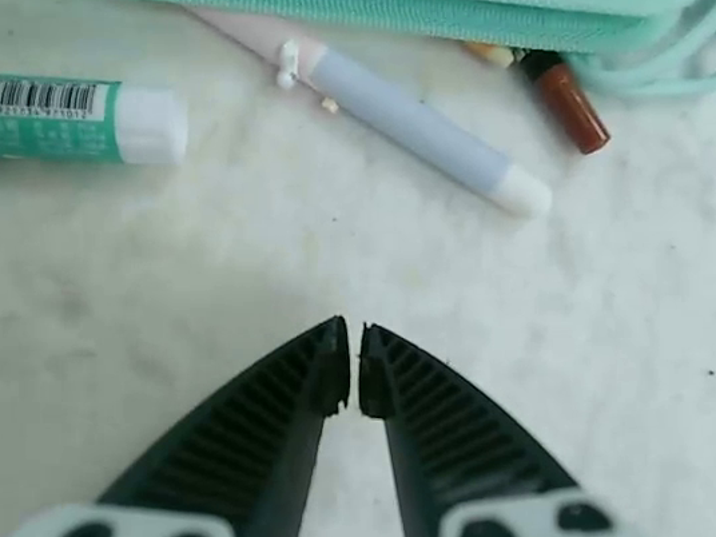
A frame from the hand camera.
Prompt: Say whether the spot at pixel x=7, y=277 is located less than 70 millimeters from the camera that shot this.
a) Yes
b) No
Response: b

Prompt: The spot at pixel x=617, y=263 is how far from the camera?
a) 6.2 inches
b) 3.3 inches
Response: a

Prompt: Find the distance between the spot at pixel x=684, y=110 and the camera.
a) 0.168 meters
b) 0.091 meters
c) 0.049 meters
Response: a

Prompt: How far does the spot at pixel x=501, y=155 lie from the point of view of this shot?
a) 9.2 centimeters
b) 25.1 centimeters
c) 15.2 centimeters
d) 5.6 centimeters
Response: c

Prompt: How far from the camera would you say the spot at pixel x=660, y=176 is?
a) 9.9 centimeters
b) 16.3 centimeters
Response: b

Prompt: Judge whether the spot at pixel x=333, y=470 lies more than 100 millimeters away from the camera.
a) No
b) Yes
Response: b

